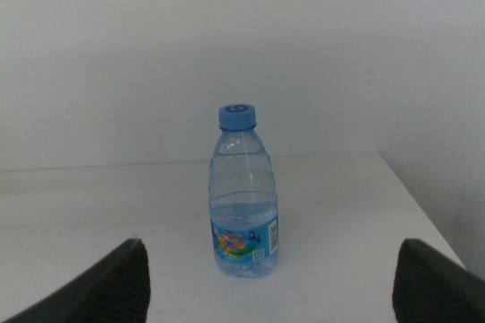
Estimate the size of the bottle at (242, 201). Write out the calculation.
Real span: about 16.6 cm
Edges: (239, 104), (245, 276)
Span in the image = sqrt((245 - 239)^2 + (276 - 104)^2) = 172 px
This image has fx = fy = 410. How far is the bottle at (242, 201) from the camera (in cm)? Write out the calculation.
Distance = focal length * real span / span in the image = 410 * 16.6 / 172 = 39.6 cm
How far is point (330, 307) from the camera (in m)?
0.37
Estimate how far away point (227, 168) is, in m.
0.36
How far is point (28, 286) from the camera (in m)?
0.39
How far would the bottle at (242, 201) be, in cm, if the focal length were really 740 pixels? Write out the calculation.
Distance = focal length * real span / span in the image = 740 * 16.6 / 172 = 71.4 cm
